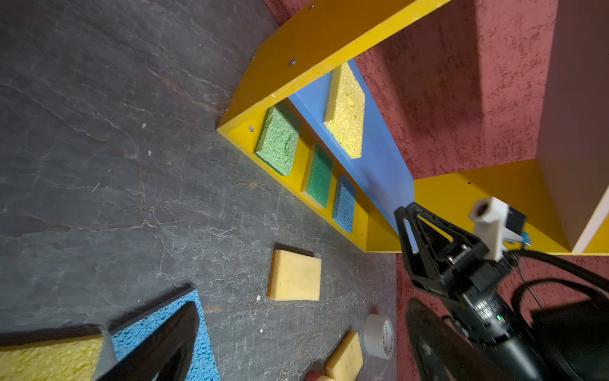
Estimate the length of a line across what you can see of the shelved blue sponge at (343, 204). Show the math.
Real span ≈ 12.2 cm
Edges: (341, 227), (347, 178)
Span in pixels = √((347 - 341)² + (227 - 178)²) = 49 px
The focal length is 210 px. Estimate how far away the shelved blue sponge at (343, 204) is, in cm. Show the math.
Distance from the camera = focal length × real span / span in pixels = 210 × 12.2 / 49 = 52.3 cm
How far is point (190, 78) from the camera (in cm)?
29.2
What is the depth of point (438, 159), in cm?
74.6
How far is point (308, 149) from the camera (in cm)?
46.3
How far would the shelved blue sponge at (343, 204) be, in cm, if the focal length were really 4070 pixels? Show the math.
Distance from the camera = focal length × real span / span in pixels = 4070 × 12.2 / 49 = 1013.3 cm
